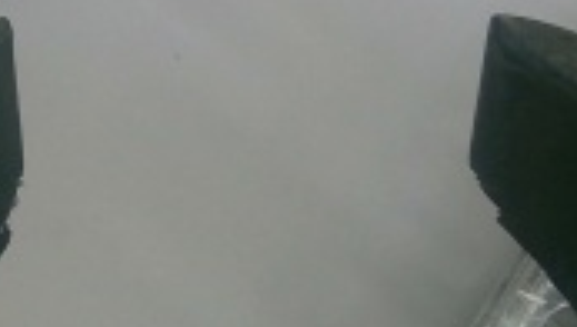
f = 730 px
nearer the camera? the surface at x=1, y=175 or the surface at x=275, y=71
The surface at x=1, y=175.

Can you tell how far the surface at x=31, y=148 is from the camera, in m? A rough figure will do.
About 0.23 m.

Determine whether the surface at x=11, y=81 is positioned at a distance of less than 0.051 m from the camera. Write 1 for yes and 0 for no.
0

